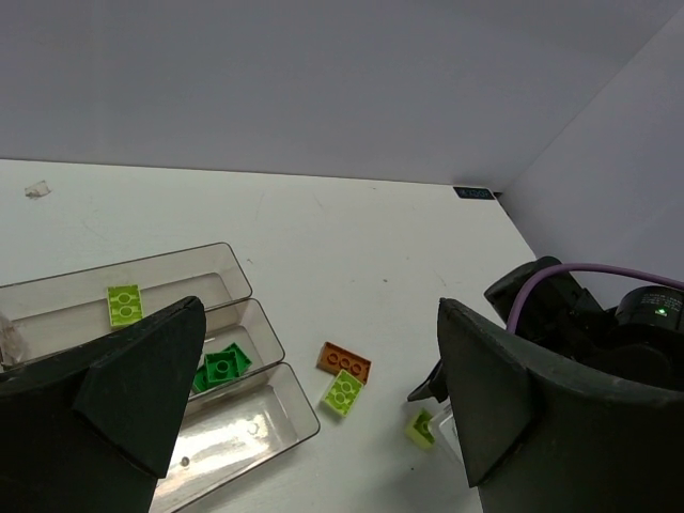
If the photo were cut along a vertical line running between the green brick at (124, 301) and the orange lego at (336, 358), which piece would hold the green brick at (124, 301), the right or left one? Left.
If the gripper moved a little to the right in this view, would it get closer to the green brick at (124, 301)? No.
